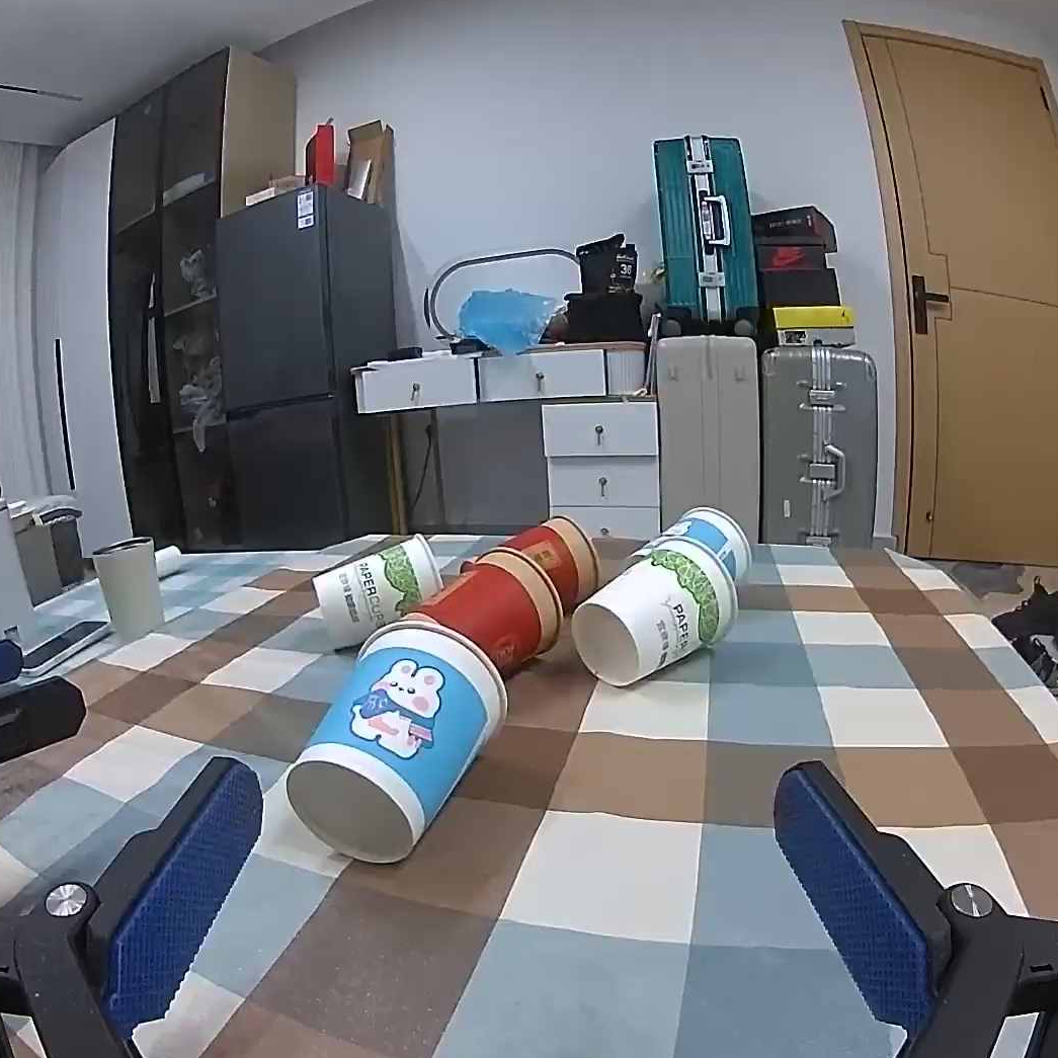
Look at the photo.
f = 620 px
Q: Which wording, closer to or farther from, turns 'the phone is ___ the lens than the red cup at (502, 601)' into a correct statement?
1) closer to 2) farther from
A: 2)
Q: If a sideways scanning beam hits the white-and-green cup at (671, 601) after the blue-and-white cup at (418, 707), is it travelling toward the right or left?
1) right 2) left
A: 1)
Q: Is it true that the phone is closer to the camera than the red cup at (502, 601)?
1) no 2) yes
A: 1)
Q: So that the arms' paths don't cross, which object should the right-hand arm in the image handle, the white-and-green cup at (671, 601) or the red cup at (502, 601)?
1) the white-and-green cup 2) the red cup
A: 1)
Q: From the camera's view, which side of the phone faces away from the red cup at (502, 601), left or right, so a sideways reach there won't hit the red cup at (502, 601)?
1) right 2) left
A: 2)
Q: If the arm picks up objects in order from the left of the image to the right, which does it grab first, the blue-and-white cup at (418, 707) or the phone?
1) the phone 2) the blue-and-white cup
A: 1)
